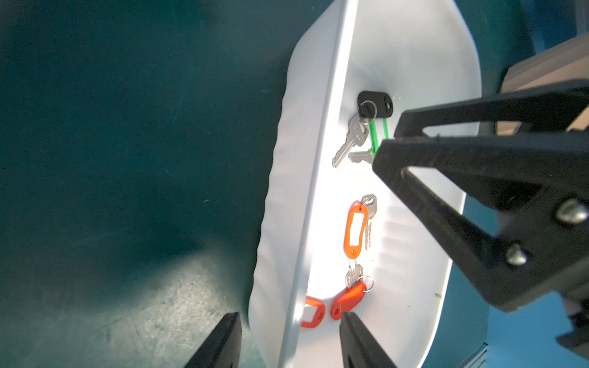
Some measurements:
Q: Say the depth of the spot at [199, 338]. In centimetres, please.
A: The spot at [199, 338] sits about 13.0 centimetres away.
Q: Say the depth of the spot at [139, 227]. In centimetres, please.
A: The spot at [139, 227] sits about 10.5 centimetres away.
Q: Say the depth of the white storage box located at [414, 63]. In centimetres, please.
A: The white storage box located at [414, 63] sits about 14.7 centimetres away.
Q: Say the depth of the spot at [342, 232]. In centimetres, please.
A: The spot at [342, 232] sits about 18.5 centimetres away.
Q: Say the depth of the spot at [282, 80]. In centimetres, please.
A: The spot at [282, 80] sits about 13.6 centimetres away.
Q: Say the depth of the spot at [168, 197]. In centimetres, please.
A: The spot at [168, 197] sits about 11.0 centimetres away.
